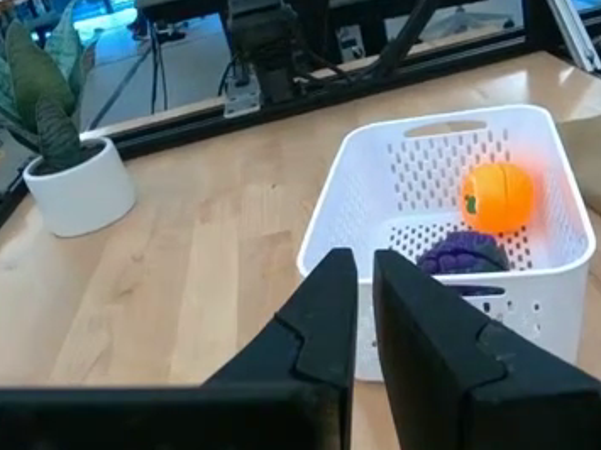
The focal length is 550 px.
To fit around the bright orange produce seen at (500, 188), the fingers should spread 5 cm.
